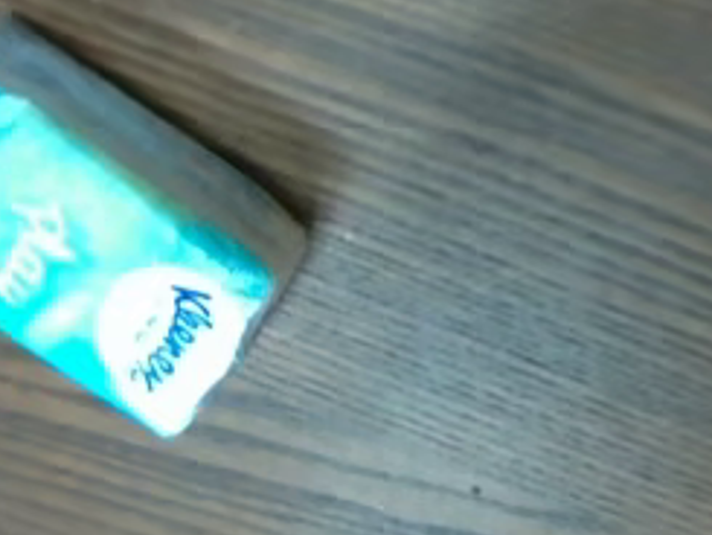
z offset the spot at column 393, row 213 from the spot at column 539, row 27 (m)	0.024
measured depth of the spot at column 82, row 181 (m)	0.165
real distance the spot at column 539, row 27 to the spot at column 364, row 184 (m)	0.044
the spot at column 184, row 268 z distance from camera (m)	0.167
